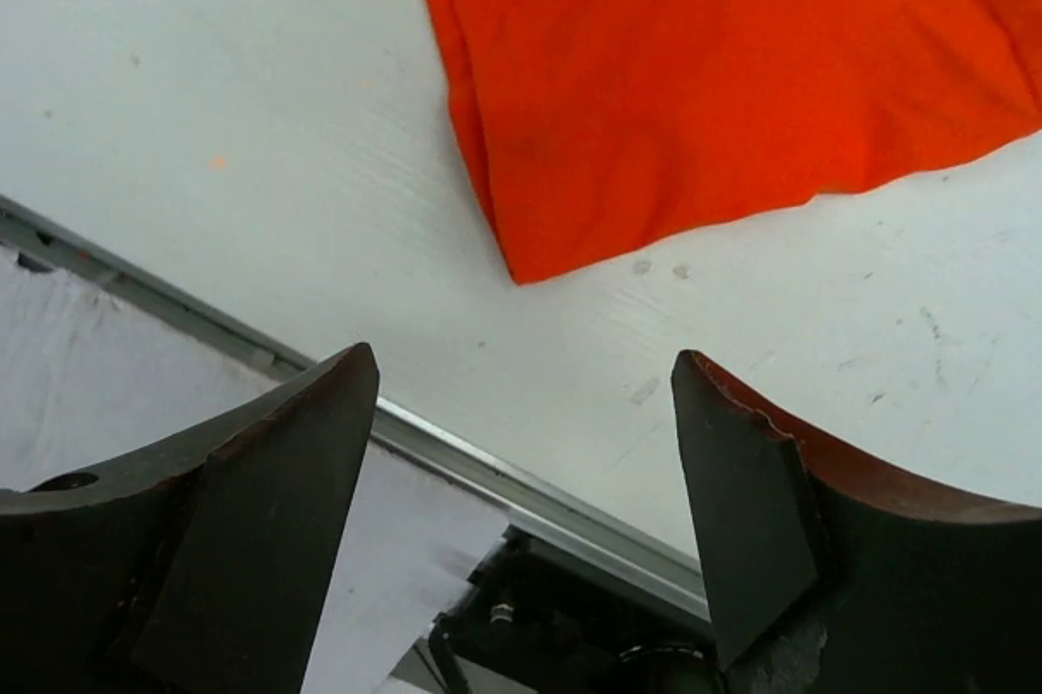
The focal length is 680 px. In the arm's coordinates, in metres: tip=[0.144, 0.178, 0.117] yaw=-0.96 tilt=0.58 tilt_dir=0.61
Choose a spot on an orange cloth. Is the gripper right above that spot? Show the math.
Orange cloth: at (682, 49)
Going straight down, the gripper lands at: (534, 254)
Error right in the picture: about 0.049 m
Error up in the picture: about 0.070 m
Picture right, in the arm's axes = (cos(yaw), sin(yaw)) = (cos(-0.96), sin(-0.96)) = (0.574, -0.819)
Picture up, in the arm's axes = (-sin(yaw), cos(yaw)) = (0.819, 0.574)
Move = error right * picture right + error up * picture up = 0.049 * (0.574, -0.819) + 0.070 * (0.819, 0.574) = (0.085, 0.000) m
Target = tip + move = (0.144, 0.178) + (0.085, 0.000) = (0.229, 0.178) m
Distance to move = sqrt(0.085^2 + 0.000^2) = 0.085 m
Lined up (within 0.02 m)? 0.085 >= 0.02, so no
